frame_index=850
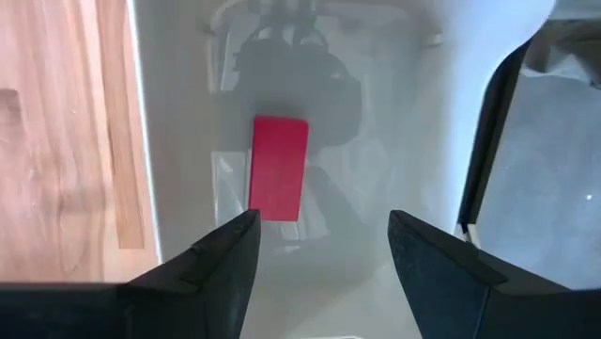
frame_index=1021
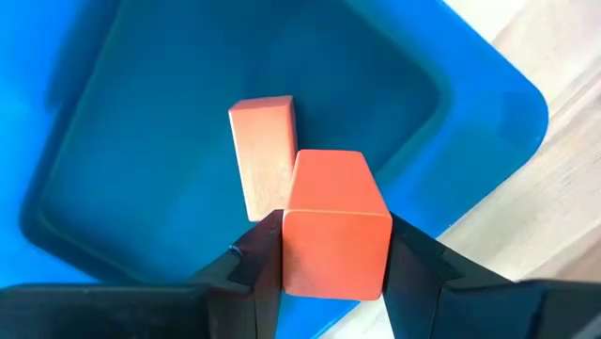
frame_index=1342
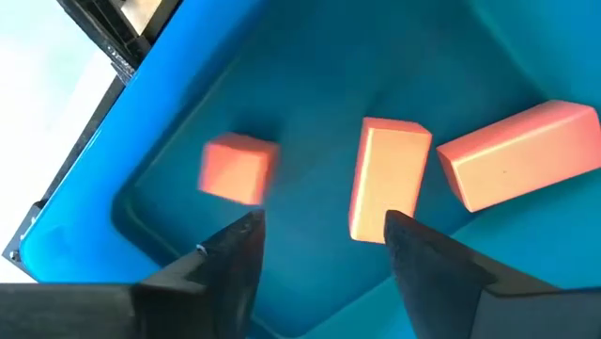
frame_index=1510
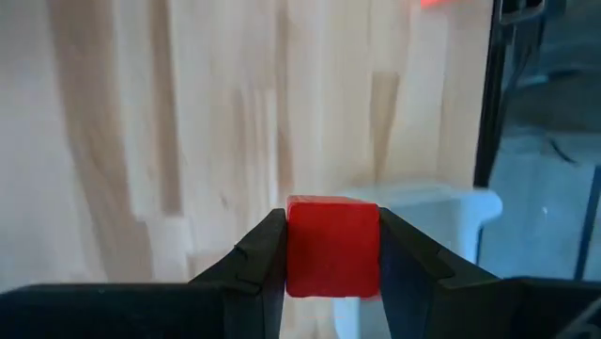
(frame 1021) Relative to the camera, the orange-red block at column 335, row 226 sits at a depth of 3.4 inches.
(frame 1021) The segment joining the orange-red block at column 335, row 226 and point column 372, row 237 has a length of 0.4 inches.
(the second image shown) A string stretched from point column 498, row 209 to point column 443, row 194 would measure 3.4 inches.
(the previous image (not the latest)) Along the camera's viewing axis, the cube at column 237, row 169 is 6.2 inches out.
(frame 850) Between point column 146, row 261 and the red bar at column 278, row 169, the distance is 4.5 inches.
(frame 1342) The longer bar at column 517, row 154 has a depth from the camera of 5.5 inches.
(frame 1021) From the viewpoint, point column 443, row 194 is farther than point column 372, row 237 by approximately 1.8 inches.
